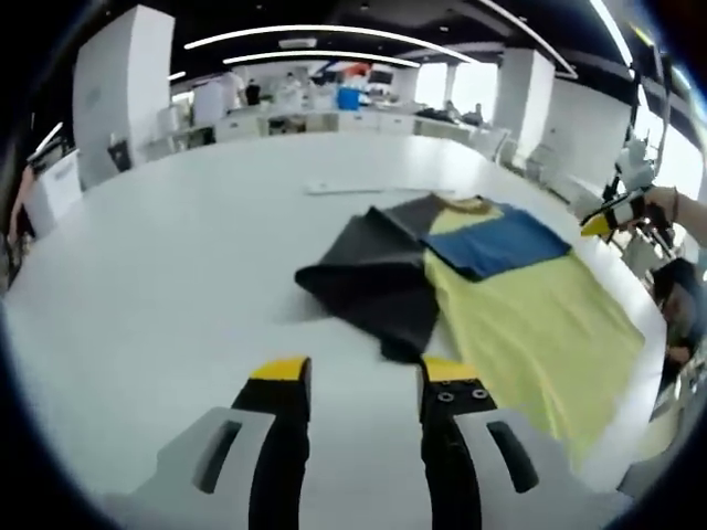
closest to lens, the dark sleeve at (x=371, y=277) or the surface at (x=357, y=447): the surface at (x=357, y=447)
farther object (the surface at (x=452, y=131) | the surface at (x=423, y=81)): the surface at (x=423, y=81)
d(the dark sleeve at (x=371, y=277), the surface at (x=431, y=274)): 64 millimeters
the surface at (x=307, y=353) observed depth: 158 millimeters
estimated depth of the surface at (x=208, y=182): 397 millimeters
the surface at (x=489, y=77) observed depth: 3426 millimeters
